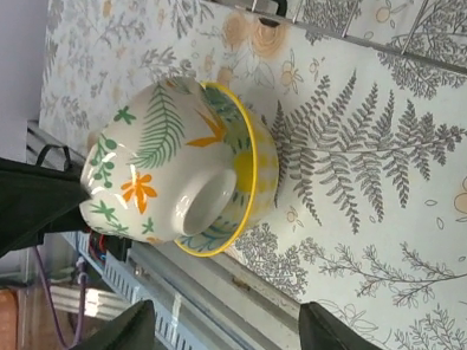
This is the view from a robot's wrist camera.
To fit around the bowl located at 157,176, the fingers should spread 8.9 cm.
